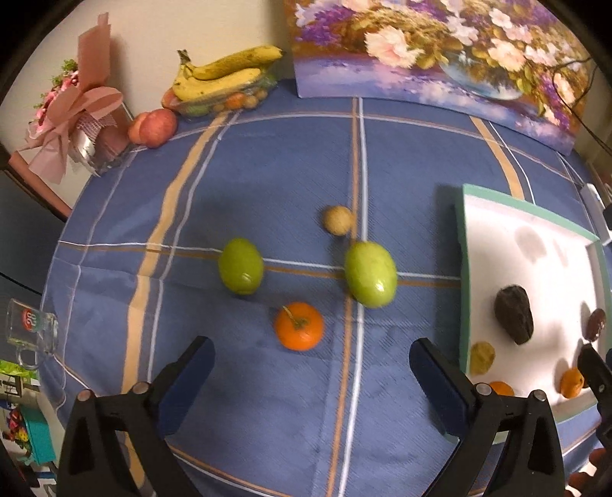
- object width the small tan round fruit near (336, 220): 2.6 centimeters
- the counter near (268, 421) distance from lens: 15.9 centimeters
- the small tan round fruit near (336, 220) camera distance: 19.7 centimeters
